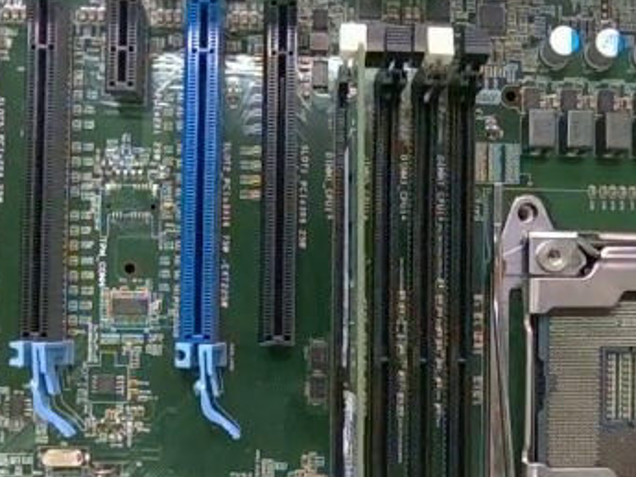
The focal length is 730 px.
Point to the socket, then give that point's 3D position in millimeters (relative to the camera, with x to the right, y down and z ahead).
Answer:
[633,374], at (86, 37, 194)

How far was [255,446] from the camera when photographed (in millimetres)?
190

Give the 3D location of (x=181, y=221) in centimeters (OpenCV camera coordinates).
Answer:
(-3.5, -0.4, 19.2)

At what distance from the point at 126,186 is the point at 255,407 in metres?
0.069

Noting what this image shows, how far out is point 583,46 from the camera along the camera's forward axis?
0.684 feet

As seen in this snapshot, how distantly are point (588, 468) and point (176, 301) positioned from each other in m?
0.120

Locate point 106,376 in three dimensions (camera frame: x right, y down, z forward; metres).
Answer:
(-0.057, 0.037, 0.192)

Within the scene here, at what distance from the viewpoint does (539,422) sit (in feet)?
0.627

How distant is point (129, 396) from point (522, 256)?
0.113m

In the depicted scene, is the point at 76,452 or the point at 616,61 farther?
the point at 616,61

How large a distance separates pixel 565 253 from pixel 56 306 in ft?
0.448

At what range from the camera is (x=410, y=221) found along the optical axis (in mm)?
199

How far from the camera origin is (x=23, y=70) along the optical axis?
203 millimetres

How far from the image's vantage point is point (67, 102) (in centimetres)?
20.2

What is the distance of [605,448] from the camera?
7.52 inches

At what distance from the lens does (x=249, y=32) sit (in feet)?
0.679

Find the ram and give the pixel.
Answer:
(358,336)
